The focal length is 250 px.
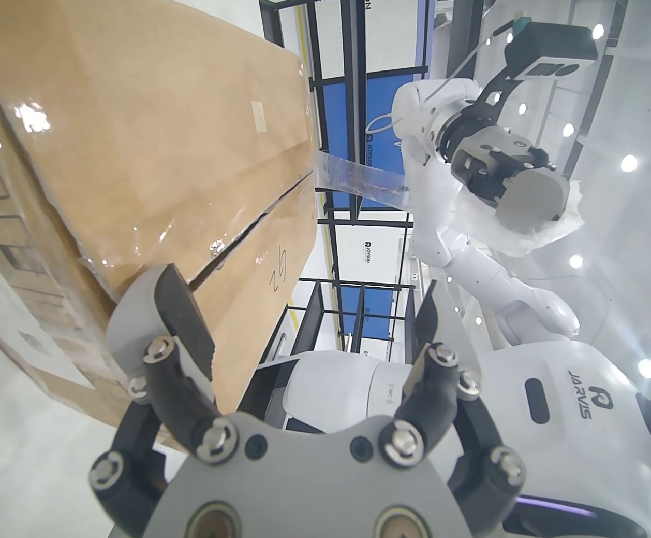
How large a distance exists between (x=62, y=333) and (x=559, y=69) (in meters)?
0.38

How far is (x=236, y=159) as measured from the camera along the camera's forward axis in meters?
0.15

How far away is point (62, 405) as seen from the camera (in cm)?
19.0

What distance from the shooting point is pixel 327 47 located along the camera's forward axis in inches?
91.52

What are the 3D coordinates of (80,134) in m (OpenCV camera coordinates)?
(-0.074, -0.041, 0.066)

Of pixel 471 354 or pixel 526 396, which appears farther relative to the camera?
pixel 526 396

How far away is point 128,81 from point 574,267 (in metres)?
5.12

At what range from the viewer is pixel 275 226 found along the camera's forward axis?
231mm

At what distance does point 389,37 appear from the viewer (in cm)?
222.7

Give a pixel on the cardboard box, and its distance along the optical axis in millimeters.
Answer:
(148, 124), 90 millimeters

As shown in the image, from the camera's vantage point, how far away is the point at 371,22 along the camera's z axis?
217.8 centimetres

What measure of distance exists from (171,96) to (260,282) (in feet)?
0.46

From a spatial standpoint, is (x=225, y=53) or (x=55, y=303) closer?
(x=55, y=303)

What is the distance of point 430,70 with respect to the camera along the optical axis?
240.5cm

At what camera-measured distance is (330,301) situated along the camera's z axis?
144.39 inches

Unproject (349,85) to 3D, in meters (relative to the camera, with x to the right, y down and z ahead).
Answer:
(0.073, -0.553, 0.744)

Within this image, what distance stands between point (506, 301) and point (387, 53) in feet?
9.11

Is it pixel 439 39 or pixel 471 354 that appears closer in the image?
pixel 471 354
